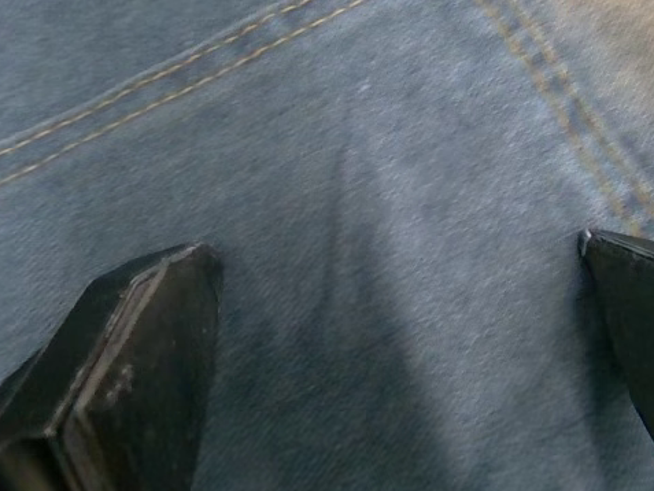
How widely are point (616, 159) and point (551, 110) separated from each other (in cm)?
1.6

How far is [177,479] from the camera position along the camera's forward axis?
0.07 meters

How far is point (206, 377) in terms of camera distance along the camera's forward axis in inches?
3.47

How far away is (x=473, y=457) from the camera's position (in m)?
0.09

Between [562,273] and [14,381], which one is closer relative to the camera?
[14,381]

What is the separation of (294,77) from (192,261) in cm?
4.7

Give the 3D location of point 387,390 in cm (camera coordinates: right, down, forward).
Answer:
(1.0, 2.4, 9.0)

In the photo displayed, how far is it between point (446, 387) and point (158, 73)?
0.09m

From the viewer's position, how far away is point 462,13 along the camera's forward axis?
112 mm

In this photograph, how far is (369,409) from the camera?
0.294 feet

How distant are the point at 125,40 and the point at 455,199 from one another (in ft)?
0.26

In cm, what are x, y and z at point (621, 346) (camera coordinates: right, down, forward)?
(4.7, 1.6, 8.4)

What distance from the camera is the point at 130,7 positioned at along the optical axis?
0.12m

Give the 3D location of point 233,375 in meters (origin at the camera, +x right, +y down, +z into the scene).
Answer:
(-0.016, 0.022, 0.095)

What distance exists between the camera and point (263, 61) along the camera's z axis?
0.369 ft

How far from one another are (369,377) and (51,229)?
6.5 cm

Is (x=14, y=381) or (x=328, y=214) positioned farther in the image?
(x=328, y=214)

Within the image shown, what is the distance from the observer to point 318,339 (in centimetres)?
9.4

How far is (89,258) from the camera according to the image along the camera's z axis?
0.10m
